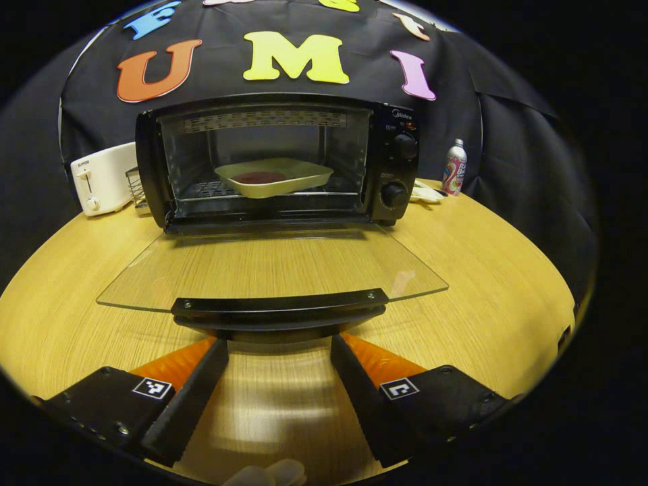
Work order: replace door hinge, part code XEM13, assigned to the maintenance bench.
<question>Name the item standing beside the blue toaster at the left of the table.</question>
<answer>The toaster at the left is white, not blue, and the black toaster oven stands beside it.</answer>
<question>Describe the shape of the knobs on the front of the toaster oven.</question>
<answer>The knobs are round.</answer>
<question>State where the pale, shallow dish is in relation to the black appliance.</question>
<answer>The pale dish is inside the open toaster oven.</answer>
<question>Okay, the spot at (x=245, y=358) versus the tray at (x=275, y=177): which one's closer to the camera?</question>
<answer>the spot at (x=245, y=358)</answer>
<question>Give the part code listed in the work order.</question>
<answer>XEM13</answer>
